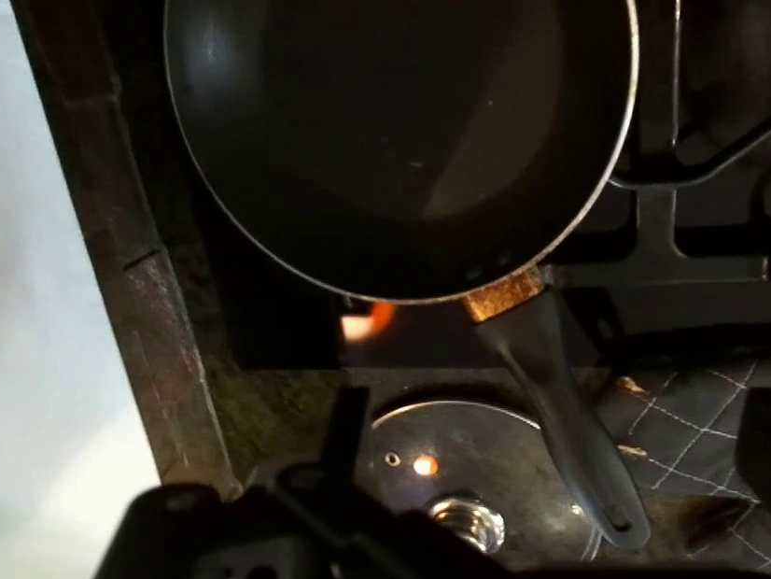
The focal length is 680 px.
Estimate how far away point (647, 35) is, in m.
0.32
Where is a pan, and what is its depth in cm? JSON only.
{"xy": [409, 139], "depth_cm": 34.0}
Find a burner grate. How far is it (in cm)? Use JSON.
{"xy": [716, 271], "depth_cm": 35.9}
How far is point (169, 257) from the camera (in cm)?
46.3
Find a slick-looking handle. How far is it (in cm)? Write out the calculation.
Pixel: (570, 421)
Opposite edges: (503, 282), (628, 550)
Size in the image = √((628 - 503)² + (550 - 282)²) = 296 px
Real size ≈ 15.2 cm
Depth = focal length · real size / size in the image = 680 · 15.2 / 296 = 34.9 cm
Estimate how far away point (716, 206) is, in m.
0.37
